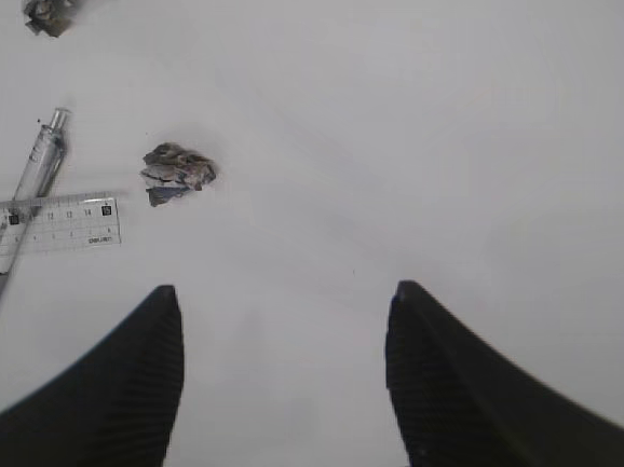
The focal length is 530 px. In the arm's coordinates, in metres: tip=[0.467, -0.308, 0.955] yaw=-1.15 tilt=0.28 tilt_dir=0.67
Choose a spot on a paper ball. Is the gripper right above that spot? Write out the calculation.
Paper ball: pixel (178, 170)
Where the gripper would land: (296, 185)
Offset right in the image ~ -0.060 m
Offset up in the image ~ 0.009 m
Image right, in the arm's axes = (cos(yaw), sin(yaw)) = (cos(-1.15), sin(-1.15)) = (0.408, -0.913)
Image up, in the arm's axes = (-sin(yaw), cos(yaw)) = (0.913, 0.408)
Move = offset right * image right + offset up * image up = -0.060 * (0.408, -0.913) + 0.009 * (0.913, 0.408) = (-0.016, 0.058) m
Goal = tip + move = (0.467, -0.308) + (-0.016, 0.058) = (0.451, -0.250) m
Distance to move = sqrt((-0.016)**2 + 0.058**2) = 0.060 m
Lined up (within 0.02 m)? 0.060 >= 0.02, so no
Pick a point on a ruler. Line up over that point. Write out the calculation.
Ruler: pixel (37, 220)
Where the gripper would land: (296, 185)
Offset right in the image ~ -0.140 m
Offset up in the image ~ -0.019 m
Image right, in the arm's axes = (cos(yaw), sin(yaw)) = (cos(-1.15), sin(-1.15)) = (0.408, -0.913)
Image up, in the arm's axes = (-sin(yaw), cos(yaw)) = (0.913, 0.408)
Move = offset right * image right + offset up * image up = -0.140 * (0.408, -0.913) + (-0.019) * (0.913, 0.408) = (-0.074, 0.120) m
Goal = tip + move = (0.467, -0.308) + (-0.074, 0.120) = (0.393, -0.188) m
Distance to move = sqrt((-0.074)**2 + 0.120**2) = 0.141 m
Already lined up (within 0.02 m)? 0.141 >= 0.02, so no
